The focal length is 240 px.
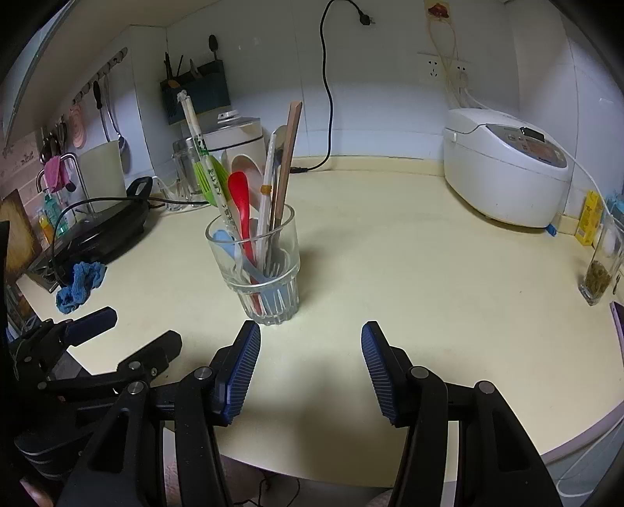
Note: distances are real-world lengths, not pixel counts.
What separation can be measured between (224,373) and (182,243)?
42.6 cm

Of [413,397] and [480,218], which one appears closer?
[413,397]

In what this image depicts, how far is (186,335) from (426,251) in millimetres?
342

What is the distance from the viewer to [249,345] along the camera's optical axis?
10.3 cm

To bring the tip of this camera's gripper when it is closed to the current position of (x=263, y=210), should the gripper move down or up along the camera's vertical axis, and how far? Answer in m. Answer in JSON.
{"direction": "up", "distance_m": 0.088}

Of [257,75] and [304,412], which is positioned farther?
[257,75]

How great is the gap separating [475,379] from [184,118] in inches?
35.41

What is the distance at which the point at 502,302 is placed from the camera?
0.23 m

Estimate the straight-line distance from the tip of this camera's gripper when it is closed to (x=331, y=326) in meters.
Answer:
0.12

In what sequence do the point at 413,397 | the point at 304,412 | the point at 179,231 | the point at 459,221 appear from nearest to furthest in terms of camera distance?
1. the point at 413,397
2. the point at 304,412
3. the point at 459,221
4. the point at 179,231

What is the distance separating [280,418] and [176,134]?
879 mm

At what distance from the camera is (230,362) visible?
0.09 metres

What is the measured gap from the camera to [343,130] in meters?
0.61

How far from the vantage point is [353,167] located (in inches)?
26.26

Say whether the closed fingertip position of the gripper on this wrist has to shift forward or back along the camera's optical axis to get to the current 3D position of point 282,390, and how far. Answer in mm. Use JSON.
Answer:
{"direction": "forward", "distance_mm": 62}

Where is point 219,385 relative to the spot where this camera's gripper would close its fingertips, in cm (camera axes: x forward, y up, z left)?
(-5.6, -0.6, 3.3)

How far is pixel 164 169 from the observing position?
65.0 centimetres

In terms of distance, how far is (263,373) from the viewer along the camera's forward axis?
0.675 ft

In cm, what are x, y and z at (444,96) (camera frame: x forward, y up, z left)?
(46.4, 47.1, -37.7)

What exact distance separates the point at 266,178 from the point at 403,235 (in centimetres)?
25.2

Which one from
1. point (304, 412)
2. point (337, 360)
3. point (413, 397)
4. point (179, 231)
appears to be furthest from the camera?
point (179, 231)

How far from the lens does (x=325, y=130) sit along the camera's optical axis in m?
0.62

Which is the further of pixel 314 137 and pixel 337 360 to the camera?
pixel 314 137

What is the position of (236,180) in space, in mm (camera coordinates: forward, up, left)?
(212, 81, 69)

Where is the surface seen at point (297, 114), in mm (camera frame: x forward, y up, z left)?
(191, 139, 11)

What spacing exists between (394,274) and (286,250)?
0.510 ft

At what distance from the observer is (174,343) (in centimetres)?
13.5
